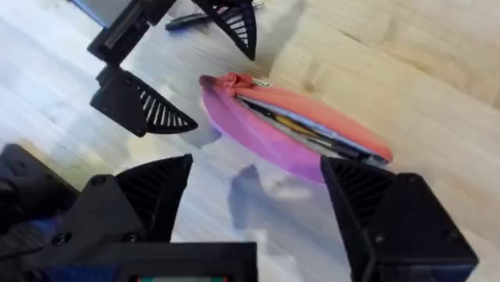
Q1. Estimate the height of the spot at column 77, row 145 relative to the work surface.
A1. roughly 0.000 metres

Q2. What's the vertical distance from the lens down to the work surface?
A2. roughly 0.374 metres

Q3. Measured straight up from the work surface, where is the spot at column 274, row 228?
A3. roughly 0.000 metres

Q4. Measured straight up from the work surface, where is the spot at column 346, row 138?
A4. roughly 0.088 metres

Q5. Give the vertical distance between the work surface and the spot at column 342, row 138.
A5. roughly 0.088 metres

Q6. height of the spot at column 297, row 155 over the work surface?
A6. roughly 0.083 metres

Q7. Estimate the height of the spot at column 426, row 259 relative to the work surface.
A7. roughly 0.285 metres

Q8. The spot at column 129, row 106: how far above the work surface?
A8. roughly 0.147 metres

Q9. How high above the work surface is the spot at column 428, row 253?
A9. roughly 0.284 metres

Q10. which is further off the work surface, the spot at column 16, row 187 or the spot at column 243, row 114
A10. the spot at column 243, row 114

